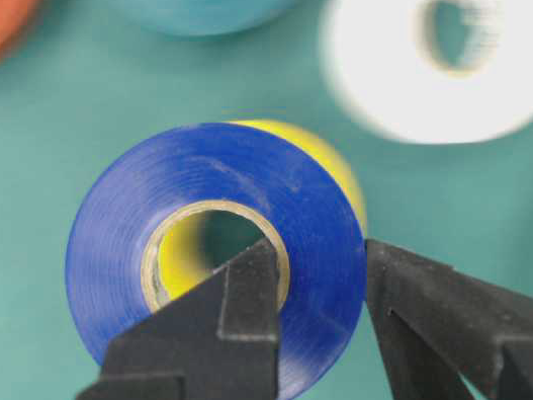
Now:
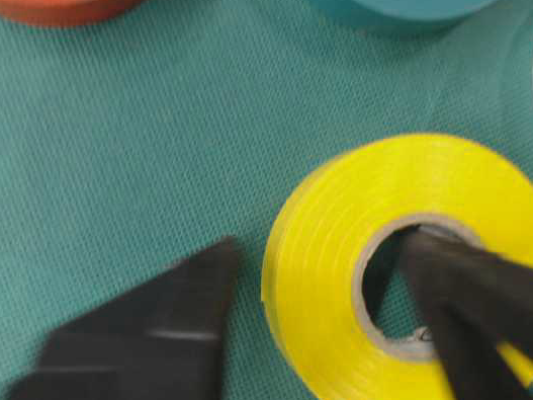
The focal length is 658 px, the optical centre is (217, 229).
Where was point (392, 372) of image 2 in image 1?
hidden
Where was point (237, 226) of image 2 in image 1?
hidden
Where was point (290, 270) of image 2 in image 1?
hidden
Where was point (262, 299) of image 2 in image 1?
hidden
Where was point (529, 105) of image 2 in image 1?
[307, 66]
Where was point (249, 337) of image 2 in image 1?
hidden
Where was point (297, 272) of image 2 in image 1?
hidden
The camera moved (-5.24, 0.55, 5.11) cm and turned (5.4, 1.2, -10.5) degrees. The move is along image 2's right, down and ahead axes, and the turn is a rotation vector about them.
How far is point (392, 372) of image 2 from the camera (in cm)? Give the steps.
Same point in image 1: hidden, so can't triangulate
Estimated depth ≈ 16.0 cm
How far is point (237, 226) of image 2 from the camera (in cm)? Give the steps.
Same point in image 1: hidden, so can't triangulate
Estimated depth ≈ 17.4 cm
